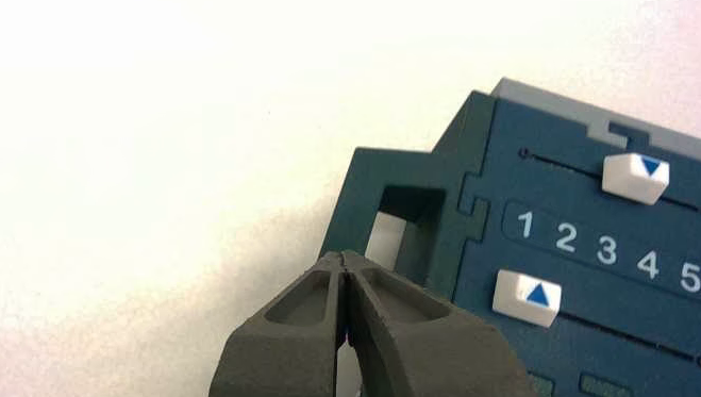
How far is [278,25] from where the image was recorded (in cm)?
29.1

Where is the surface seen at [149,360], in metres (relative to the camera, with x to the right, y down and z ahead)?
(-0.098, 0.079, 0.218)

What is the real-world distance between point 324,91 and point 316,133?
0.097ft

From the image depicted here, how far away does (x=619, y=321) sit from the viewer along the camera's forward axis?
163 millimetres

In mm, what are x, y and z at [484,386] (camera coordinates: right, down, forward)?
(20, 29, 72)

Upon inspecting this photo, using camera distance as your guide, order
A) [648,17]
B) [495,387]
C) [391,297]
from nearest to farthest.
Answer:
[495,387] → [391,297] → [648,17]

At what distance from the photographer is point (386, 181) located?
0.171 m

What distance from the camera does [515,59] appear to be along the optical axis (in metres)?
0.306

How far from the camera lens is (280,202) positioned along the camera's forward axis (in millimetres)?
253

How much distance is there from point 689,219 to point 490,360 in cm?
14.7

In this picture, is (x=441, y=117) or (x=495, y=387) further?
(x=441, y=117)

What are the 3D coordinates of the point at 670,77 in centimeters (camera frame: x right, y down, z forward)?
(20.9, -8.0, 31.8)

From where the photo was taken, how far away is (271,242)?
246 millimetres

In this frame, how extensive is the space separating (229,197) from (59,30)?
156mm

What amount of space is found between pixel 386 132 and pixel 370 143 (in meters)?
0.012

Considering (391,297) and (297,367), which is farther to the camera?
(391,297)

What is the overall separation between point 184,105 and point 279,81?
0.059m

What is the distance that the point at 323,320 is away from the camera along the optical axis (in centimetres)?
9.1

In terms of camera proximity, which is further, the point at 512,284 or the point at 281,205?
the point at 281,205

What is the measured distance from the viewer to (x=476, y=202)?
0.171 m

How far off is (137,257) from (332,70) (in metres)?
0.157

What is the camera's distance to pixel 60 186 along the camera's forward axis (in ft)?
0.783

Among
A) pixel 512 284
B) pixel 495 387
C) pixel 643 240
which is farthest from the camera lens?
pixel 643 240
